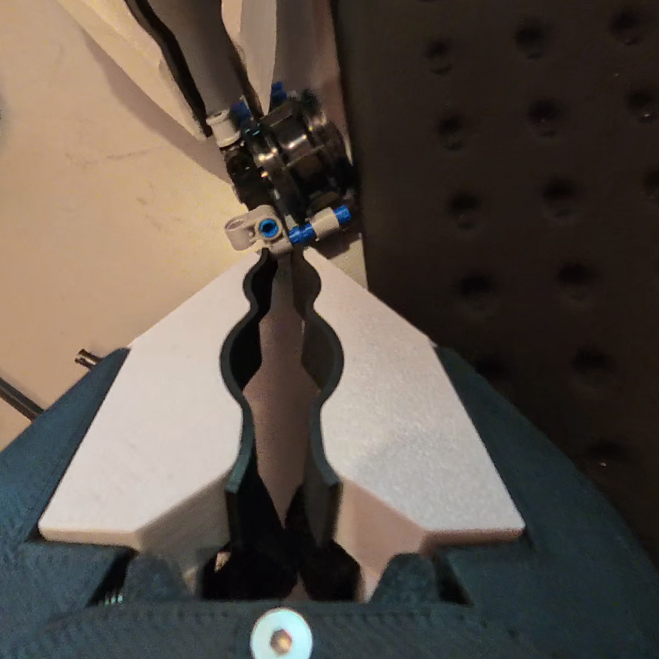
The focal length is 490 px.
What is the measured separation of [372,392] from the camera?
8.6 cm

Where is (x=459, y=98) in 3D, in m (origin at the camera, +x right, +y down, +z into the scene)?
(0.034, -0.062, 0.131)

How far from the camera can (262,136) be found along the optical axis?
12.9 cm

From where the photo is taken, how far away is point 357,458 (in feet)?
0.245

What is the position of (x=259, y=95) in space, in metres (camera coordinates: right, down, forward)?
(-0.019, -0.063, 0.126)

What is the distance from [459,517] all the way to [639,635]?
2.1 cm

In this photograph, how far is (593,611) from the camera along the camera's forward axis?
0.198 feet

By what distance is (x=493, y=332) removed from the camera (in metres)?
0.128

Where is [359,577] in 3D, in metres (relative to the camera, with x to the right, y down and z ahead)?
(0.007, 0.069, 0.142)

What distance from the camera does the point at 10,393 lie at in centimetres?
15.3

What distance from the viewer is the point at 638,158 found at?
5.03 inches

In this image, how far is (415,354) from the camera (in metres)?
0.095

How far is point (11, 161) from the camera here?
0.162 metres
